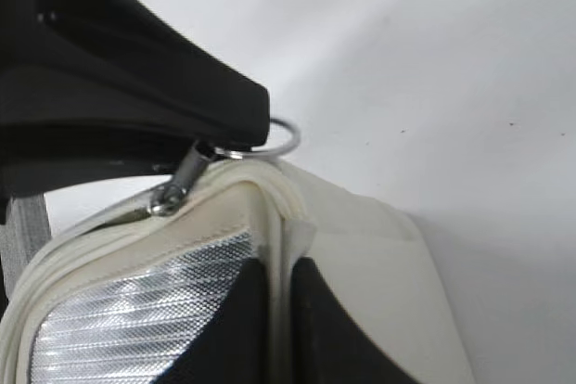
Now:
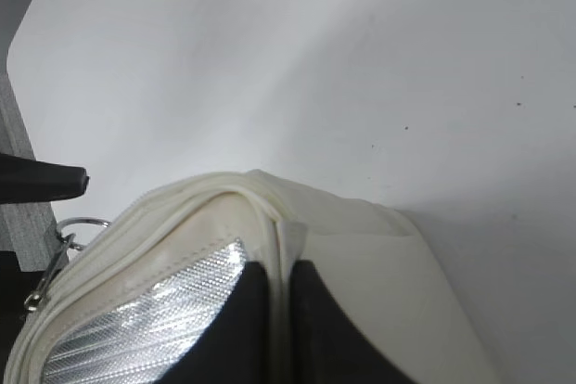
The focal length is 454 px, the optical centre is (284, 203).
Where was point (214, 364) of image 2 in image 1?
on the gripper
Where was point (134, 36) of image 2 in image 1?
out of view
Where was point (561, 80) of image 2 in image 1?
out of view
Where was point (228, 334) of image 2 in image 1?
on the gripper
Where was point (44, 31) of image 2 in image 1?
out of view
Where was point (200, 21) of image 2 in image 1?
out of view
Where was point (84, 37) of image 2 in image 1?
out of view
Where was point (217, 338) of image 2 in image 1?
on the gripper
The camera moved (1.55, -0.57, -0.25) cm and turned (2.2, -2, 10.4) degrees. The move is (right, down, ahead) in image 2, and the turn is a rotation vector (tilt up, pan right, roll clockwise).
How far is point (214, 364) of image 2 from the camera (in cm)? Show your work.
Match in image 1: it moves with the camera, so can't triangulate
Depth ≈ 7.5 cm
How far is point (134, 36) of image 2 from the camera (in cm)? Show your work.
Match in image 1: out of view, so can't triangulate
Depth ≈ 38.0 cm
